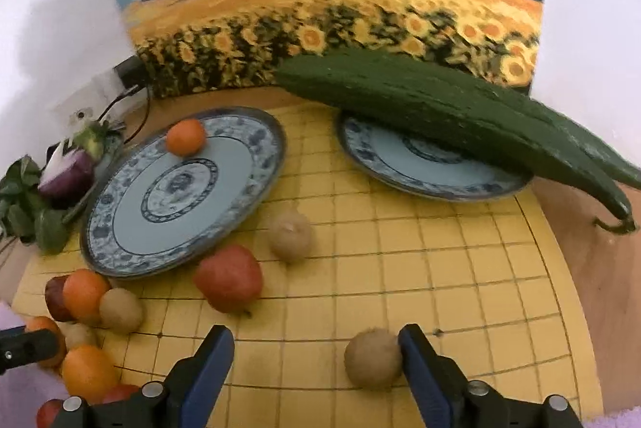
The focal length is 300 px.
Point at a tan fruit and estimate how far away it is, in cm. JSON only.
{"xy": [372, 359], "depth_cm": 10.4}
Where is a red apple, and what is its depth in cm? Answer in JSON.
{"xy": [229, 284], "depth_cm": 13.0}
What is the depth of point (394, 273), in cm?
14.5
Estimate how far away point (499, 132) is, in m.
0.135
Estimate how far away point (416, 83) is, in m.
0.159
